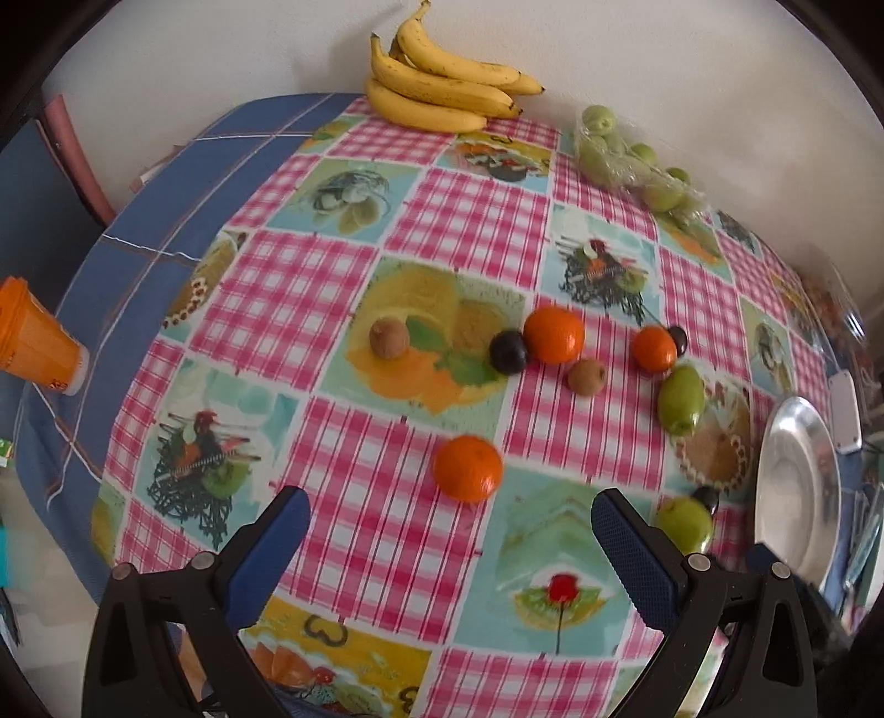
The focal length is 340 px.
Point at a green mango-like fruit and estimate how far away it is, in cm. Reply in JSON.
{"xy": [679, 400], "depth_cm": 18.7}
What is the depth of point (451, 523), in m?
0.180
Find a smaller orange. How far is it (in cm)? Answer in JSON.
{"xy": [468, 464], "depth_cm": 16.5}
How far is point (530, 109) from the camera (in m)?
0.334
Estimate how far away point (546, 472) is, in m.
0.194
